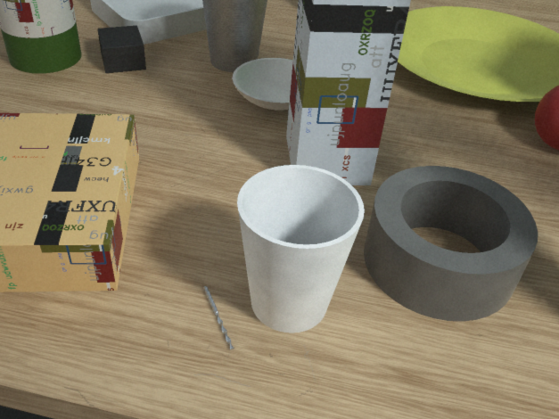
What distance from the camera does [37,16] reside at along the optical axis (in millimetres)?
579

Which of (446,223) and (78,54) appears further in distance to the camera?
(78,54)

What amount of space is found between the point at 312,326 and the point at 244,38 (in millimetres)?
348

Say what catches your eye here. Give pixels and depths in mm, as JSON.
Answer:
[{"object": "box", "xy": [13, 202], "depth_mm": 397}, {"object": "plate", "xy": [489, 53], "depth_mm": 711}]

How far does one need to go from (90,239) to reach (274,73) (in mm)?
323

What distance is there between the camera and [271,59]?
2.057 feet

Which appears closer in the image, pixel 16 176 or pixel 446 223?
pixel 16 176

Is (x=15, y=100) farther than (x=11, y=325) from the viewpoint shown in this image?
Yes

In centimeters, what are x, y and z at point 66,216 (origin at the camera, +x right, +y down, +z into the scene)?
(-14.2, 0.4, 39.0)

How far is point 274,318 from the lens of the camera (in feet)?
1.244

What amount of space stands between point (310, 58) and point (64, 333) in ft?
0.829

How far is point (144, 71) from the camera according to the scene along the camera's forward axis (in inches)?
24.98

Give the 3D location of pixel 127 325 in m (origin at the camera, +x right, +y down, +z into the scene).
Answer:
(-0.100, 0.076, 0.383)

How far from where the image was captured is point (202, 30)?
0.719 meters

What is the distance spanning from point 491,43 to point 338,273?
50.4cm

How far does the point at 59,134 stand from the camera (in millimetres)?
460

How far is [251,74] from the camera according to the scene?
0.620 metres

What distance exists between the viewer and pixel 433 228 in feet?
1.557
